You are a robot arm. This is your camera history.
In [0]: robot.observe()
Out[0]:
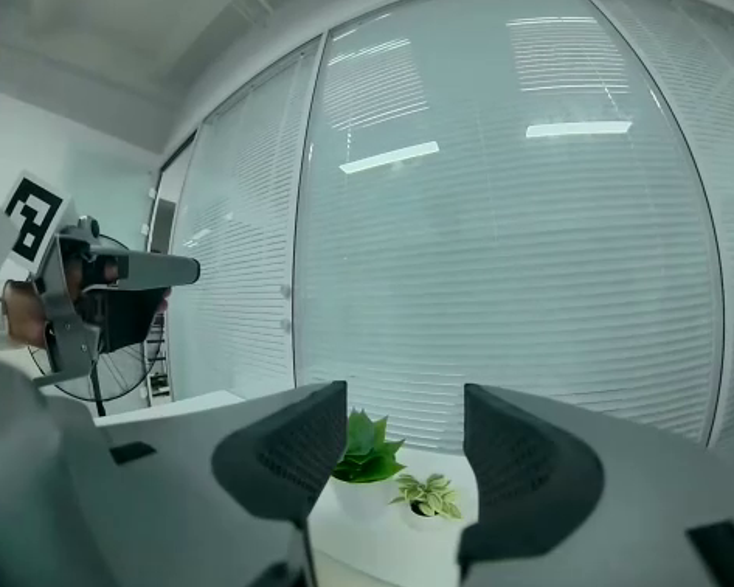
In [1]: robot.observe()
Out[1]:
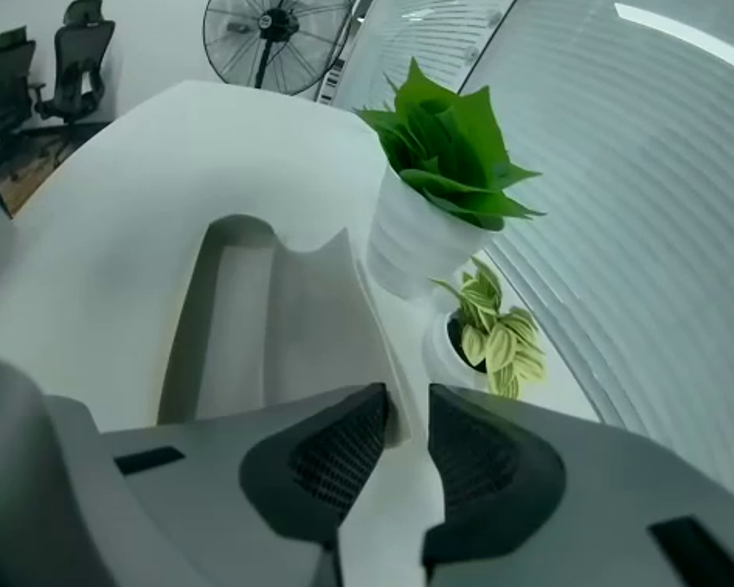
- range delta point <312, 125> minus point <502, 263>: 6 inches
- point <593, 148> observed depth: 7 inches
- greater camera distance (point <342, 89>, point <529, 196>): point <342, 89>
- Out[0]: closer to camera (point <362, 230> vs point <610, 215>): point <610, 215>
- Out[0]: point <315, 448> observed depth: 4 inches
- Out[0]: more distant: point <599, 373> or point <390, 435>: point <390, 435>
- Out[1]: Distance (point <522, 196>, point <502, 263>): 4 inches
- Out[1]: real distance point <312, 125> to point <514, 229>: 19 inches
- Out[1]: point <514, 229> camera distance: 12 inches
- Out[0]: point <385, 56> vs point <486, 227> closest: point <486, 227>
